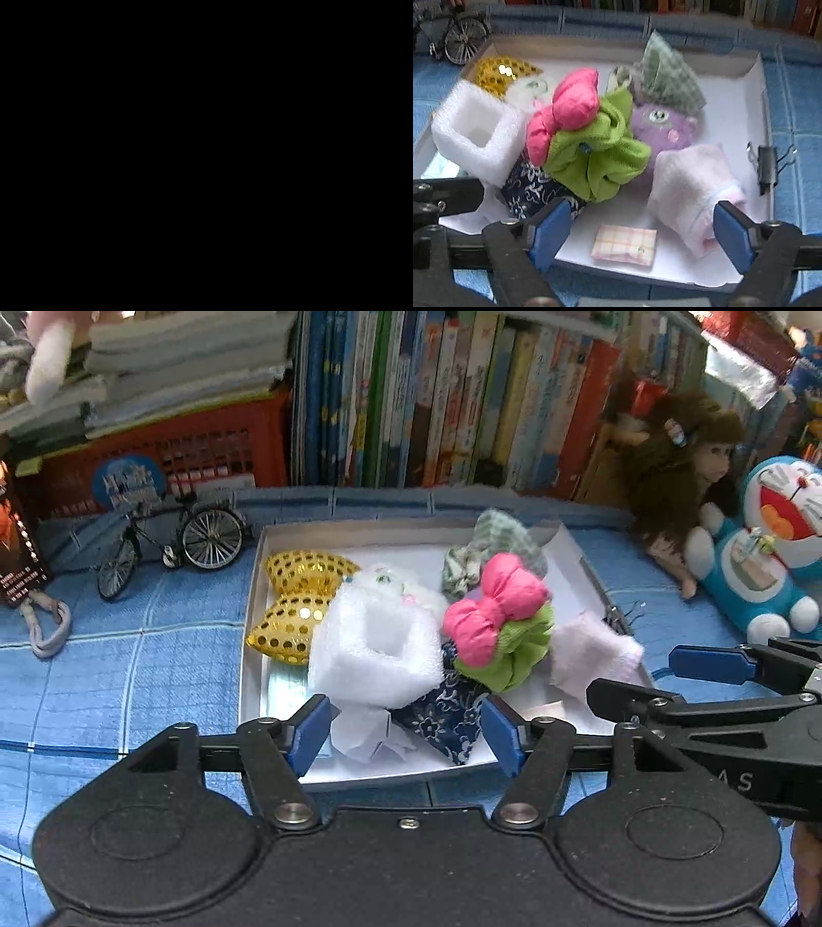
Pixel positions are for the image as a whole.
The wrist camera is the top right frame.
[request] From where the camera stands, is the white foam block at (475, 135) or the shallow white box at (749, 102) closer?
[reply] The white foam block, I think.
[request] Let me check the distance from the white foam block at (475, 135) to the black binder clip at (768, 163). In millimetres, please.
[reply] My estimate is 209 mm.
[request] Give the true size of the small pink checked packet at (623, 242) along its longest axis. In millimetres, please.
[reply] About 43 mm, I think.
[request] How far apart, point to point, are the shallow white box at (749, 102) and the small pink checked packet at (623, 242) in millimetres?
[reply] Around 176 mm.
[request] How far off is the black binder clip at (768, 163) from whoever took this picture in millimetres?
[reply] It's roughly 248 mm from the lens.
